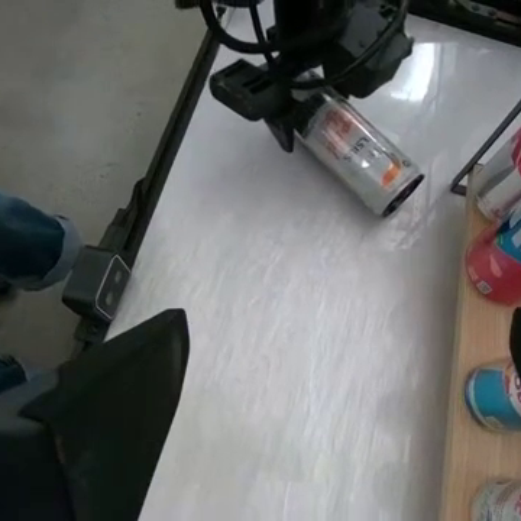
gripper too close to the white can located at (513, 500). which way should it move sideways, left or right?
left
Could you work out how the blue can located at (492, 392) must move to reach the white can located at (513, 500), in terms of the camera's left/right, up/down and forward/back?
right by 0.3 centimetres, down by 5.9 centimetres, back by 2.5 centimetres
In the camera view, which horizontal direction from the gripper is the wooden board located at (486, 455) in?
right
